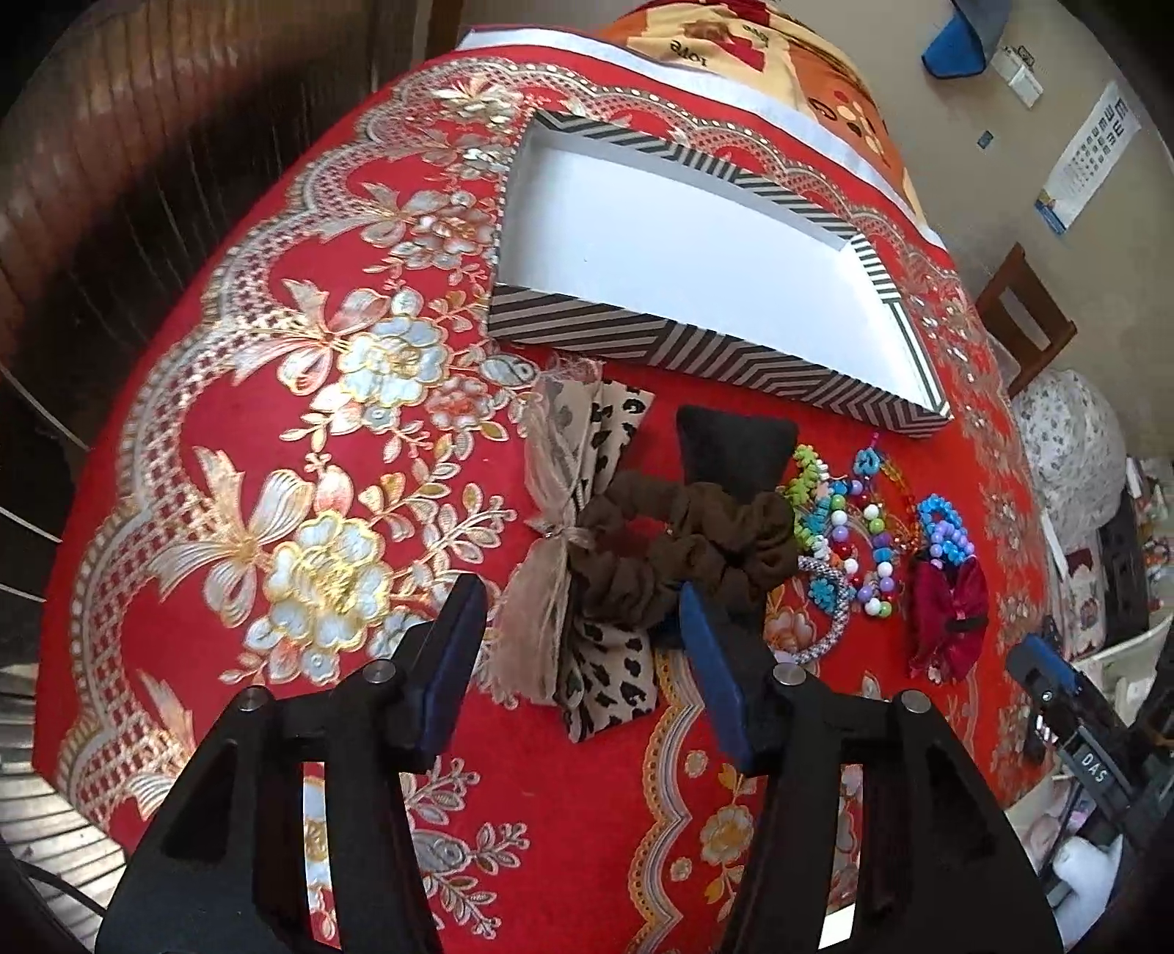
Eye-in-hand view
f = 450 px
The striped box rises 3.4 cm from the table.
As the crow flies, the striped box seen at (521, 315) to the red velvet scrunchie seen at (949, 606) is 28.5 cm.
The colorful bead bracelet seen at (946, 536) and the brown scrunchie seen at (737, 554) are 22.3 cm apart.
